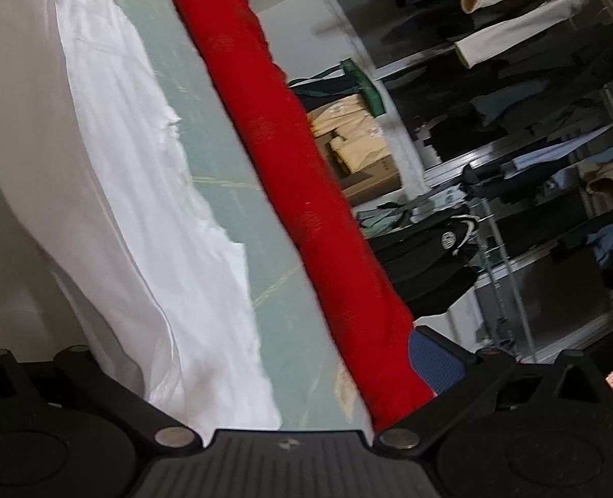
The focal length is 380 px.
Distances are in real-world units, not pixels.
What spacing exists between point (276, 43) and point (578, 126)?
195.1cm

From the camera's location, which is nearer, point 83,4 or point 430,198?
point 83,4

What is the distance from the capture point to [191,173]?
0.402 m

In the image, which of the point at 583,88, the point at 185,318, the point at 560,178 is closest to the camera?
the point at 185,318

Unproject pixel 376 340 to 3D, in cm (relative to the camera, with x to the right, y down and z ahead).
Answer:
(13.7, 17.9, 72.8)

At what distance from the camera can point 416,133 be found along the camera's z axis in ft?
7.591

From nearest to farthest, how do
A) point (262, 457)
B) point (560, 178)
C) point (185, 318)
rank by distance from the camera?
1. point (262, 457)
2. point (185, 318)
3. point (560, 178)

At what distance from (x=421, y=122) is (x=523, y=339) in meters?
1.548

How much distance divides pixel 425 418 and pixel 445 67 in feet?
8.587

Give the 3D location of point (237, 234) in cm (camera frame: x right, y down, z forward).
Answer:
(-8.4, -1.8, 46.0)

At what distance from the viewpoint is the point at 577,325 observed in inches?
86.87

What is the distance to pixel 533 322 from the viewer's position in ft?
7.419

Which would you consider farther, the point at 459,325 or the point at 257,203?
the point at 459,325

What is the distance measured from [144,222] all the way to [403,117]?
2320 mm

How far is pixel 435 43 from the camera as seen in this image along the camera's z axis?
2.161 metres

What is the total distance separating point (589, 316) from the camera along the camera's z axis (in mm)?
2184

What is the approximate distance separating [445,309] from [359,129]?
103.7 centimetres

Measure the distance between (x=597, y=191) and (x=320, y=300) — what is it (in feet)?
4.770

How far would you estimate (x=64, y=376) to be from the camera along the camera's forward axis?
0.233 feet

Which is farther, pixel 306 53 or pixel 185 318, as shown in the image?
pixel 306 53

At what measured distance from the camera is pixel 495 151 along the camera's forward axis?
221.3cm

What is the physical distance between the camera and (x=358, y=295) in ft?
2.356

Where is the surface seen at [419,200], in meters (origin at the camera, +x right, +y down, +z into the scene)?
(0.652, -0.278, 2.136)
